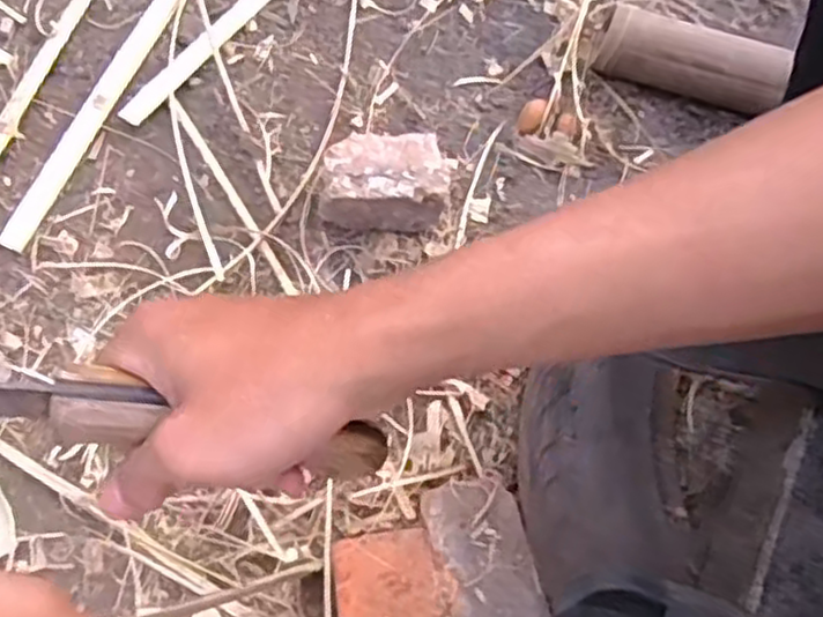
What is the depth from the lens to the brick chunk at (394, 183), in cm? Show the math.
Opposite edges: (317, 183), (452, 183)
Actual size across the line of sight ~ 13.7 cm
Size in the image = 452 - 317 = 135 px
Focal length ~ 820 px
Distance from the camera = focal length * actual size / size in the image = 820 * 13.7 / 135 = 83.2 cm
